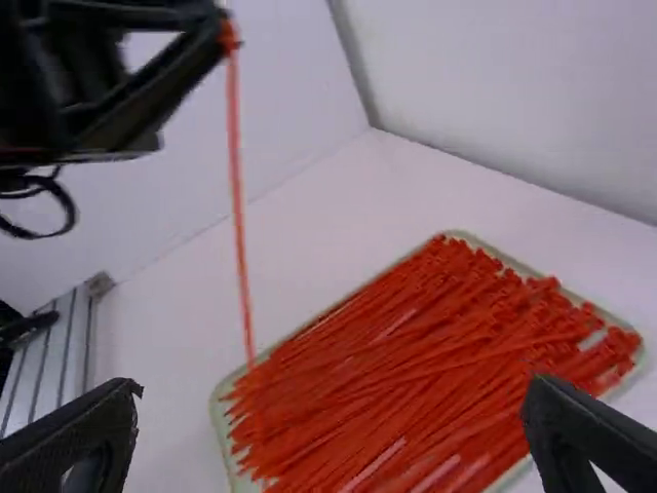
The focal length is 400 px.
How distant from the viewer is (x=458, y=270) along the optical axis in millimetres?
465

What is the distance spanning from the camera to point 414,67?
26.30 inches

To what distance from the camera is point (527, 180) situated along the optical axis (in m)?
0.584

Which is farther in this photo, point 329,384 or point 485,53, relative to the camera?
point 485,53

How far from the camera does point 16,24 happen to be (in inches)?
5.77

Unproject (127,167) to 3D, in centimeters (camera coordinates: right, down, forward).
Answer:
(-35.4, -14.6, 70.2)

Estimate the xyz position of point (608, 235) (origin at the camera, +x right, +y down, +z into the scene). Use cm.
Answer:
(30.7, -1.7, 44.0)

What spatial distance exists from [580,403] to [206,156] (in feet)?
2.500

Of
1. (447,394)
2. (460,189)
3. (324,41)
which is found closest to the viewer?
(447,394)

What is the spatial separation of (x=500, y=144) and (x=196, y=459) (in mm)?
570

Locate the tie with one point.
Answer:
(237,196)

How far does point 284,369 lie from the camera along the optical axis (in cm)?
45.8

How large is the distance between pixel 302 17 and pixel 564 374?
0.705 meters

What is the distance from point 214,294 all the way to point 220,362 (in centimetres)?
14.3

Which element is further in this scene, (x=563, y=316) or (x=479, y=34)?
(x=479, y=34)

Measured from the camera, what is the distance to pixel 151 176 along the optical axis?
0.725 m

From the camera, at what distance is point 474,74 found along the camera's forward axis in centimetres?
56.0

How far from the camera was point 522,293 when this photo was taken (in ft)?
1.336
